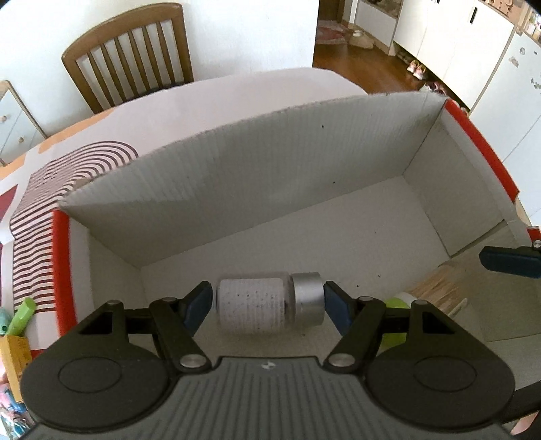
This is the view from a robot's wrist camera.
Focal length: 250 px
[INFO] more remote of the box seen at (236, 162) and the point at (273, 77): The point at (273, 77)
[INFO] the desk seen at (216, 98) ↔ the small jar seen at (270, 303) distance: 26.4 cm
[INFO] camera-to-small jar seen at (270, 303) distance: 13.9 cm
[INFO] line length the point at (429, 163) to the box seen at (236, 162): 17.5 cm
[INFO] the desk seen at (216, 98) z distance from camera: 29.0 cm
[INFO] further back: the point at (455, 110) or the point at (218, 13): The point at (218, 13)
[INFO] how much farther the point at (104, 105) is than the point at (429, 163): 58.3 cm
